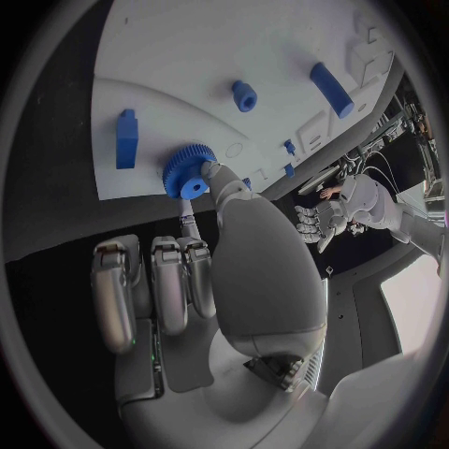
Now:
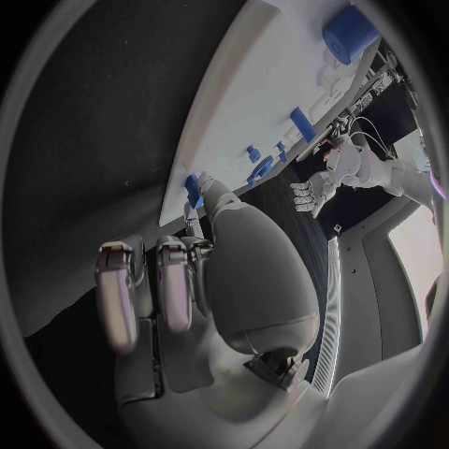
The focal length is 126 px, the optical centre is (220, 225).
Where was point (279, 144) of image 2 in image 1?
[288, 143]
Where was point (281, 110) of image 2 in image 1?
[303, 43]
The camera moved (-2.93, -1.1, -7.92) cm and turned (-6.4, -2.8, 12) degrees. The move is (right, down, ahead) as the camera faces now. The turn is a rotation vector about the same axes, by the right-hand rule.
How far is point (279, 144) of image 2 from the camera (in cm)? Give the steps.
Same point in image 1: (288, 143)
Lens distortion: too large to triangulate
Estimated depth: about 22.7 cm
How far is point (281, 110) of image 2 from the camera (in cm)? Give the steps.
Same point in image 1: (303, 43)
Lens distortion: too large to triangulate
Estimated depth: about 10.2 cm
